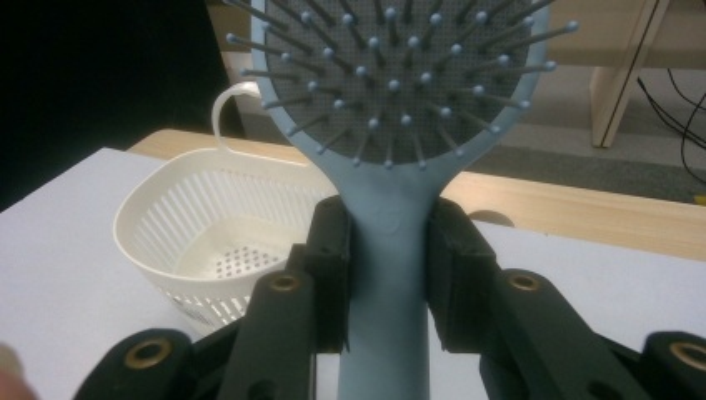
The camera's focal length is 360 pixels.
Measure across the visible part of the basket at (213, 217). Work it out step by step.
Real size: about 12.3 cm
Opposite edges: (155, 286), (281, 160)
Apparent size = sqrt((281 - 155)^2 + (286 - 160)^2) = 178 px
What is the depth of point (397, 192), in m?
0.088
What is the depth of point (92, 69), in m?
1.161
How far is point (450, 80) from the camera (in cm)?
8.1
